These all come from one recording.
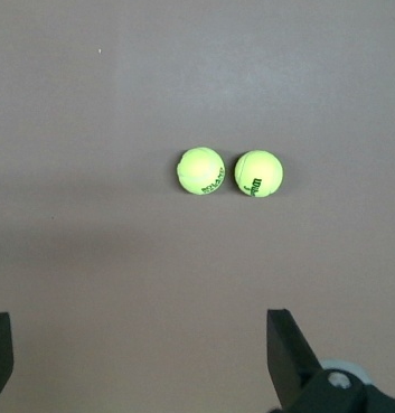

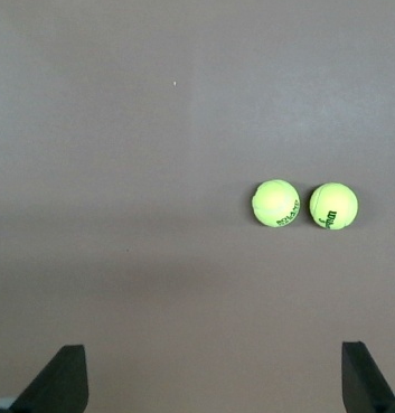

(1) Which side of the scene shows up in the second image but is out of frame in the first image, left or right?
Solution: Left.
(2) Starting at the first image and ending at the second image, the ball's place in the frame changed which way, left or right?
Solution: Right.
